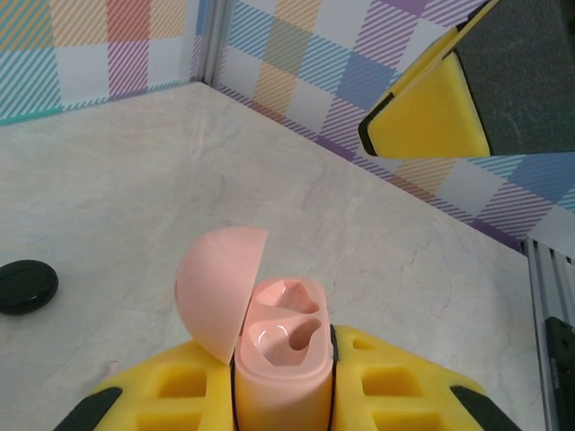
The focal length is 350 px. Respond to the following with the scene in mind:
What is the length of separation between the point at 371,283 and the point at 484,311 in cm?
15.8

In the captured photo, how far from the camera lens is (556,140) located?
0.356 feet

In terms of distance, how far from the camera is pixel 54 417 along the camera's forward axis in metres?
0.24

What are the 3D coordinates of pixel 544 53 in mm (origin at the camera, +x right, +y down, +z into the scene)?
(77, -48, 103)

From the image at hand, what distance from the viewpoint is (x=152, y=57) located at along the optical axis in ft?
2.14

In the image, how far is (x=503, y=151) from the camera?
0.364 feet

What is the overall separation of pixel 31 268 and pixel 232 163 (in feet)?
1.01

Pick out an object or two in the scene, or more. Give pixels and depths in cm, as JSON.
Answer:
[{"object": "pink case", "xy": [280, 355], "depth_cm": 7.6}]

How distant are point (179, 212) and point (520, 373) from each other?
0.43 metres

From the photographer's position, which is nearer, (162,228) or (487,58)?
(487,58)

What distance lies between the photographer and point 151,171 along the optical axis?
471 mm

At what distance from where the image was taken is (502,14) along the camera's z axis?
10.2 centimetres

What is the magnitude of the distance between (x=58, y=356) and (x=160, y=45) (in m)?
0.58

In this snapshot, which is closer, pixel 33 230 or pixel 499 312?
pixel 33 230

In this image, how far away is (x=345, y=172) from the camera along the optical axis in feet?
2.05

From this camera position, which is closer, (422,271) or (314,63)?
(422,271)

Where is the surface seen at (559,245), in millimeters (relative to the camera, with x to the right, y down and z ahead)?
(495, 52, 624)

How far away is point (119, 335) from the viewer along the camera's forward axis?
292mm
